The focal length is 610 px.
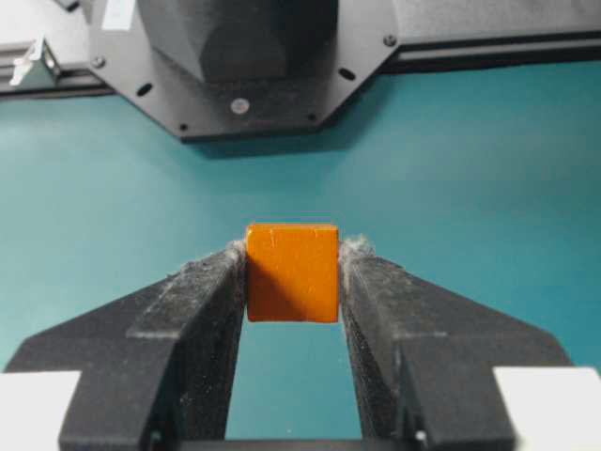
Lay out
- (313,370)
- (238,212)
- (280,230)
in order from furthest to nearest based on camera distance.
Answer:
(238,212) > (313,370) > (280,230)

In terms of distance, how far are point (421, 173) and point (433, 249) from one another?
0.164 feet

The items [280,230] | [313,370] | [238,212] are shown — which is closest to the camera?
[280,230]

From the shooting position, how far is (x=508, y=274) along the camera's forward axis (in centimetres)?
34.7

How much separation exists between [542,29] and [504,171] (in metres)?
0.101

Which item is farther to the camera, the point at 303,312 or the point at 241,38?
the point at 241,38

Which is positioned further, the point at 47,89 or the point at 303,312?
the point at 47,89

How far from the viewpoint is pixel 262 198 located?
0.371 metres

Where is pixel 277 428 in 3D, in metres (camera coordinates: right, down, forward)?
(-0.010, 0.100, 0.314)

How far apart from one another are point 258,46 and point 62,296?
7.12 inches

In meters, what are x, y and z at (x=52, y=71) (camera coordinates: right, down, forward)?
(-0.155, -0.103, 0.387)

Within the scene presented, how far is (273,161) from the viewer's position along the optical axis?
38.1 cm

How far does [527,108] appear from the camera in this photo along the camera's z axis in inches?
15.28

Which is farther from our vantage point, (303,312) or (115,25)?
(115,25)

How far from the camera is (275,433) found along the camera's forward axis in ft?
1.028

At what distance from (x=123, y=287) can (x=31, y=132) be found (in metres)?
0.128

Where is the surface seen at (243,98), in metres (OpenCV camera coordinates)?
(-0.032, -0.082, 0.370)

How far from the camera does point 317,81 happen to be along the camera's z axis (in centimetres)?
37.3

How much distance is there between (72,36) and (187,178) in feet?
0.484

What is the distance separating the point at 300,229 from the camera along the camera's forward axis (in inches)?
6.20

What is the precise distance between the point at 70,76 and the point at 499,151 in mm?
277

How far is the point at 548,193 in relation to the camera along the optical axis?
36.6 cm

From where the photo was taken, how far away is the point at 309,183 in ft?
1.228
